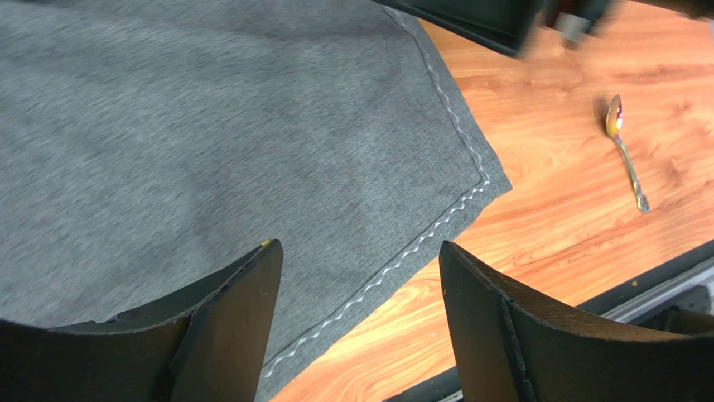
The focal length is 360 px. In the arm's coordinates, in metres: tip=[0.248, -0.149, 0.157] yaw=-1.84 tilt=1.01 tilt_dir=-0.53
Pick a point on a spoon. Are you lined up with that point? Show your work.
Spoon: pixel (613, 120)
Where the gripper would land, going straight down: (288, 242)
Gap right in the picture ≈ 0.386 m
Gap up in the picture ≈ 0.147 m
Picture right, in the arm's axes = (cos(yaw), sin(yaw)) = (cos(-1.84), sin(-1.84)) = (-0.266, -0.964)
Picture up, in the arm's axes = (-sin(yaw), cos(yaw)) = (0.964, -0.266)
Move = gap right · picture right + gap up · picture up = 0.386 · (-0.266, -0.964) + 0.147 · (0.964, -0.266) = (0.039, -0.411) m
Goal = tip + move = (0.248, -0.149) + (0.039, -0.411) = (0.287, -0.560) m
Distance to move = √(0.039² + (-0.411)²) = 0.413 m
Lined up (within 0.02 m)? 0.413 ≥ 0.02, so no
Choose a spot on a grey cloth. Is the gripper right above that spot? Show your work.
Grey cloth: pixel (221, 124)
Where the gripper would land, going straight down: (288, 242)
Gap right in the picture ≈ -0.053 m
Gap up in the picture ≈ 0.087 m
Picture right, in the arm's axes = (cos(yaw), sin(yaw)) = (cos(-1.84), sin(-1.84)) = (-0.266, -0.964)
Picture up, in the arm's axes = (-sin(yaw), cos(yaw)) = (0.964, -0.266)
Move = gap right · picture right + gap up · picture up = -0.053 · (-0.266, -0.964) + 0.087 · (0.964, -0.266) = (0.098, 0.028) m
Goal = tip + move = (0.248, -0.149) + (0.098, 0.028) = (0.346, -0.121) m
Distance to move = √(0.098² + 0.028²) = 0.102 m
Lined up (within 0.02 m)? 0.102 ≥ 0.02, so no
